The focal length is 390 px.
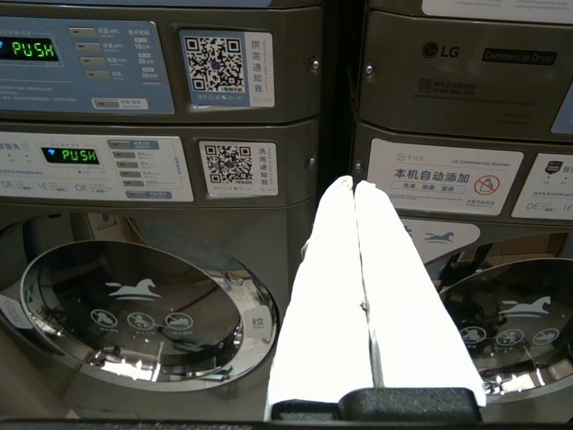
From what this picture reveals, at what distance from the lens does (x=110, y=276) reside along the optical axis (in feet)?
2.406

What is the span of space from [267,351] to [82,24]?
66.5 centimetres

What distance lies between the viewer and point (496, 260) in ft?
2.019

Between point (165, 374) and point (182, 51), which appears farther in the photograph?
point (165, 374)

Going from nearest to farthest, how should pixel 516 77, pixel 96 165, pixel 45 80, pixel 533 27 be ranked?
pixel 533 27 < pixel 516 77 < pixel 45 80 < pixel 96 165

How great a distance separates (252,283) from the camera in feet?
2.335

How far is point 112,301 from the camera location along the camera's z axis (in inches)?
30.66

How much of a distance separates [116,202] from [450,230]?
489mm

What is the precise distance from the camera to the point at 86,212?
2.011 ft

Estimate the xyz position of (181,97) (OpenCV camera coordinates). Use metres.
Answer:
(-0.121, -0.138, 0.475)

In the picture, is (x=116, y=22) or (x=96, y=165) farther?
(x=96, y=165)

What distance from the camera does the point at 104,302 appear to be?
2.564 feet

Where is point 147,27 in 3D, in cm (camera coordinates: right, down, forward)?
(-14.4, -19.5, 42.3)

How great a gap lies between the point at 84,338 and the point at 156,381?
7.25 inches

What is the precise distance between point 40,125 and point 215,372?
0.624m

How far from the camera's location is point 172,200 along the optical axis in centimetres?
57.9

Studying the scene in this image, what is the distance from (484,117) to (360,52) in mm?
166

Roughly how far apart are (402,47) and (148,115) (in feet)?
1.005

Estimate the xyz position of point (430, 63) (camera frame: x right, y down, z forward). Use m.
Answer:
(0.158, -0.166, 0.420)

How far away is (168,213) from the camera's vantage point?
596mm

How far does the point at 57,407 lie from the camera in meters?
1.169

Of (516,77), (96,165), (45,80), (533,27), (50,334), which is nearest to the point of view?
(533,27)

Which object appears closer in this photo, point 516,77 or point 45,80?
point 516,77
